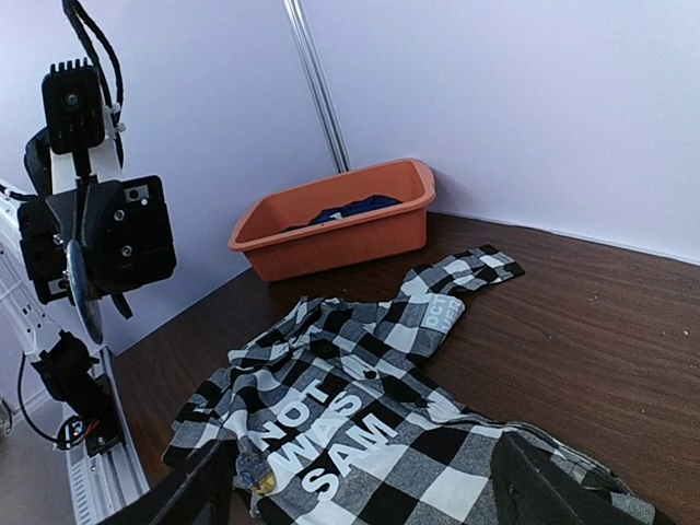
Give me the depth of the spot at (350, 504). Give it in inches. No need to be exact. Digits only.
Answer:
10
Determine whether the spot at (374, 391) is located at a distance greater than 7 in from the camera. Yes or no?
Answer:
yes
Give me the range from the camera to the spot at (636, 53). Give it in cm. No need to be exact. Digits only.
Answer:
36
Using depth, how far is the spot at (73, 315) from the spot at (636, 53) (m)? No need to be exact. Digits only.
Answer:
1.06
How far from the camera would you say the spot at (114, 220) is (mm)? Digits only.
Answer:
180
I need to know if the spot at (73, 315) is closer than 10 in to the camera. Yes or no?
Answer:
no
